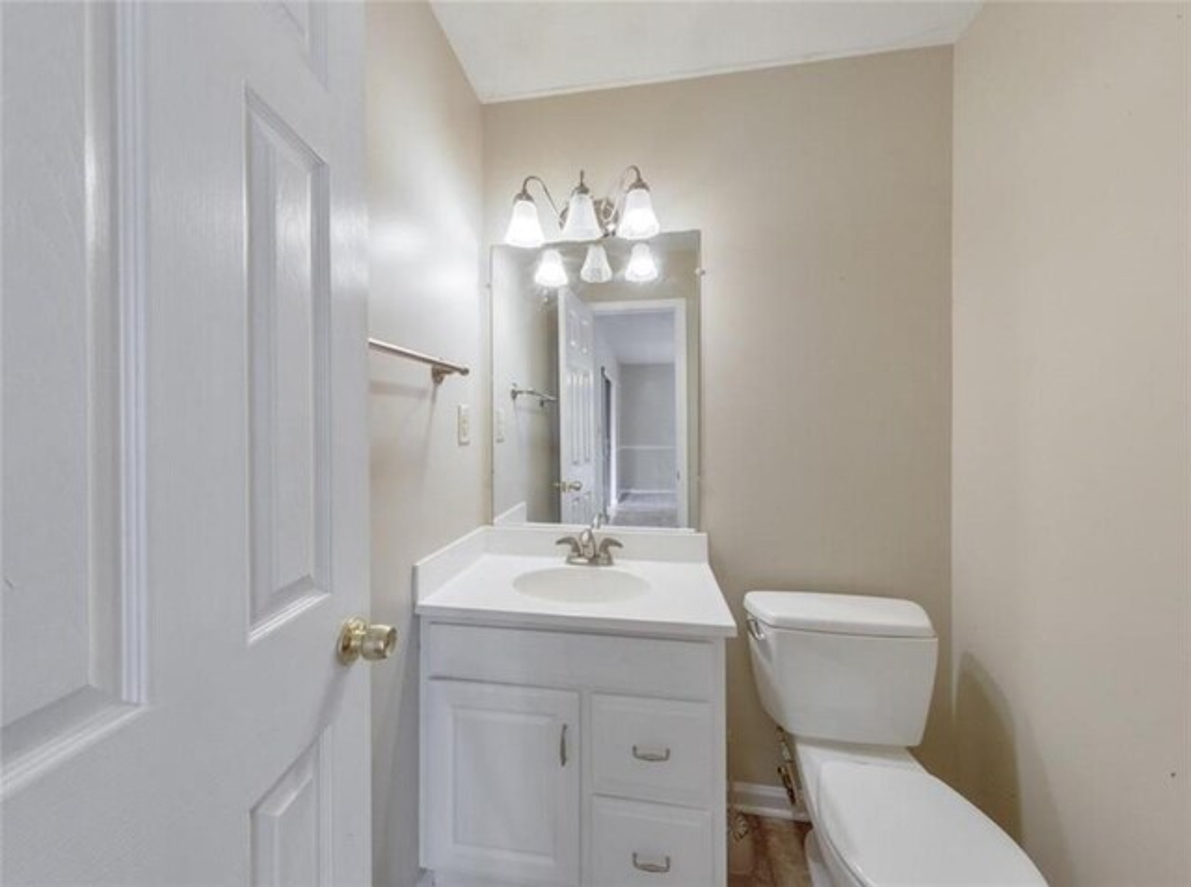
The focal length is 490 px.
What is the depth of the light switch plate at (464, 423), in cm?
147.3
